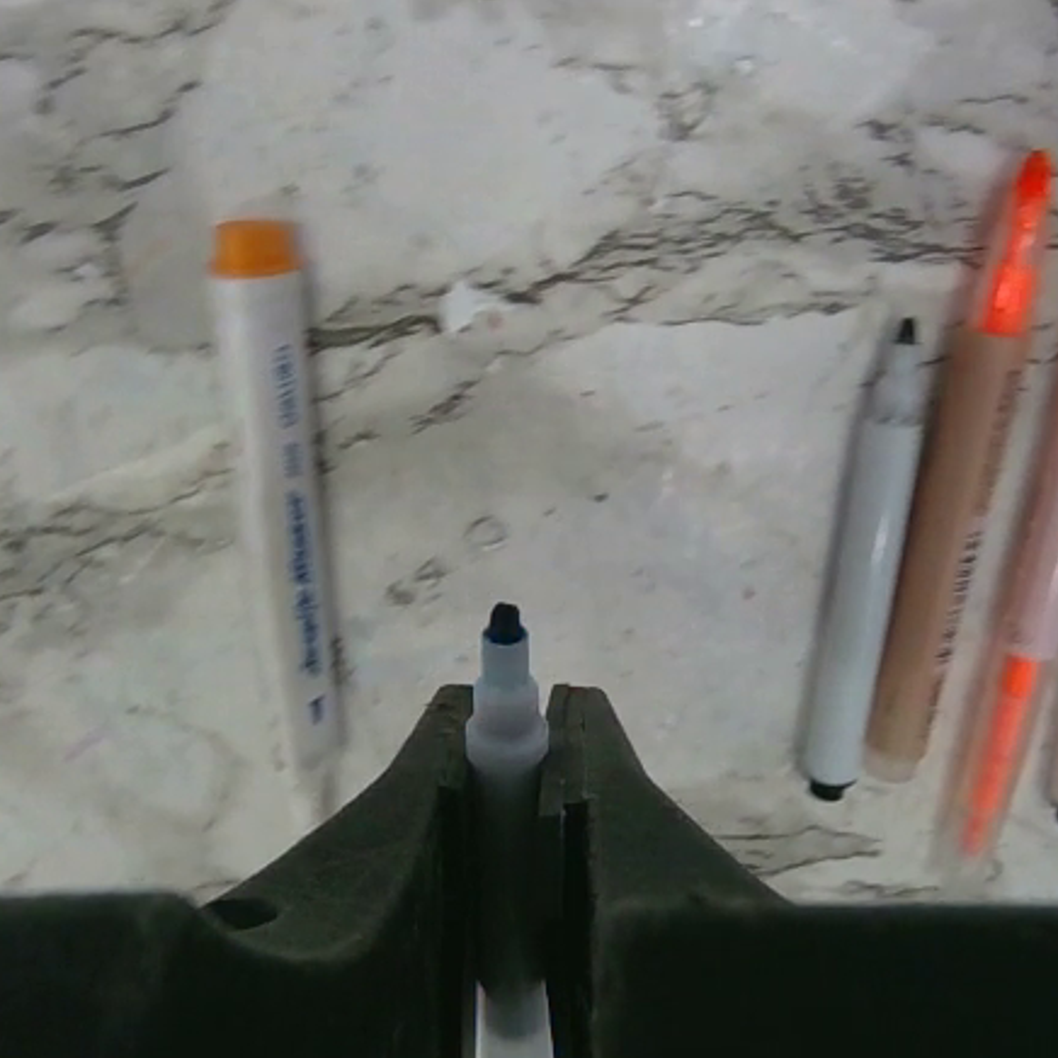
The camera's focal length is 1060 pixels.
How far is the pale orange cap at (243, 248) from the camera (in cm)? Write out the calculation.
True span ≈ 1.1 cm
Opposite edges: (214, 248), (294, 248)
Apparent span = 294 - 214 = 80 px
Distance from the camera = focal length · true span / apparent span = 1060 · 1.1 / 80 = 14.6 cm
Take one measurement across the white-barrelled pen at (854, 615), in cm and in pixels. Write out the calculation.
True span ≈ 8.5 cm
Opposite edges: (822, 796), (909, 319)
Apparent span = √((909 - 822)² + (796 - 319)²) = 485 px
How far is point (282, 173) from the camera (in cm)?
15.3
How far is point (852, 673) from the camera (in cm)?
18.3
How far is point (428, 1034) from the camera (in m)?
0.067
